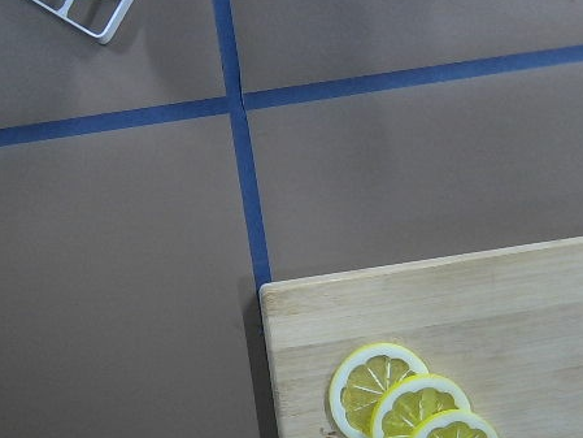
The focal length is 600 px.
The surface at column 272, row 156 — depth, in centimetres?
36.0 centimetres
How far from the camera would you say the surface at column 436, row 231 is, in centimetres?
37.2 centimetres
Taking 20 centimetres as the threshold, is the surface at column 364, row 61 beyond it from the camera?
Yep
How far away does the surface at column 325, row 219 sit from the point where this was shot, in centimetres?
36.4 centimetres
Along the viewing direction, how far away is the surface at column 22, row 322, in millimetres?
343 millimetres
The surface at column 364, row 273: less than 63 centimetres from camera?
Yep
